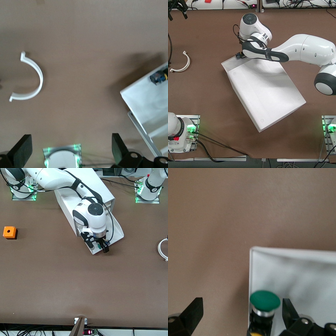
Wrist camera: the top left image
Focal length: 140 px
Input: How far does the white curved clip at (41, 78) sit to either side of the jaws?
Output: Left: 5.2 inches
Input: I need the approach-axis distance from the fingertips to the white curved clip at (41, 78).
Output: 12.6 inches
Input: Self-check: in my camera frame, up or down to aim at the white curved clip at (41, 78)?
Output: Up
